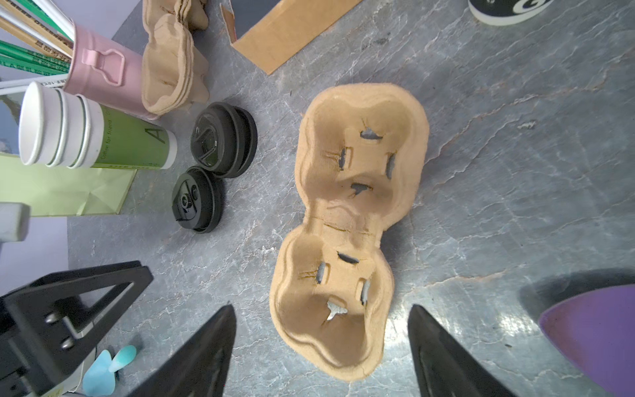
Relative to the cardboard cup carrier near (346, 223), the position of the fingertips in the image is lower.
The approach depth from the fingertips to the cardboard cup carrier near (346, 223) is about 85 mm.
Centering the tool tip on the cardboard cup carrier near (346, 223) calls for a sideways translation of 22 mm to the right.
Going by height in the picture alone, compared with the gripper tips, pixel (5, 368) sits lower.
